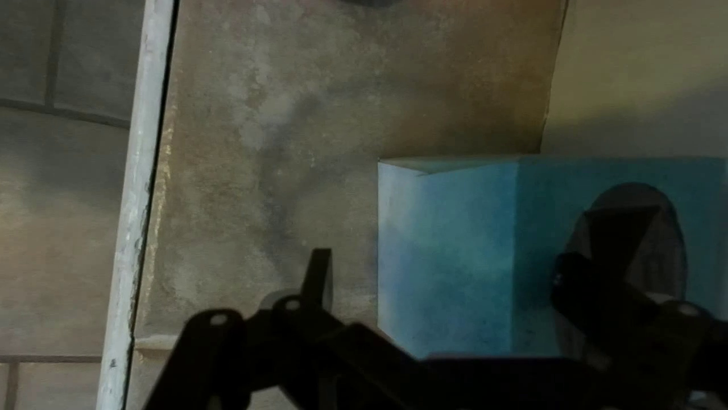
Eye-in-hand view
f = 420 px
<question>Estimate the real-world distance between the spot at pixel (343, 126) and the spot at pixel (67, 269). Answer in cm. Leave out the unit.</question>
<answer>47.2</answer>
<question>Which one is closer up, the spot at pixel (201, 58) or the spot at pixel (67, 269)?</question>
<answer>spot at pixel (201, 58)</answer>
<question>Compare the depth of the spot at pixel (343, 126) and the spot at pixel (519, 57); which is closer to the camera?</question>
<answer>spot at pixel (343, 126)</answer>
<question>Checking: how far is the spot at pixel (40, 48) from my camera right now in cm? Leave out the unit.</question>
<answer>49.0</answer>
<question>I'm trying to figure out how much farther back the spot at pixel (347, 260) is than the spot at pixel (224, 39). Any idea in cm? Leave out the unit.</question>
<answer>3.8</answer>
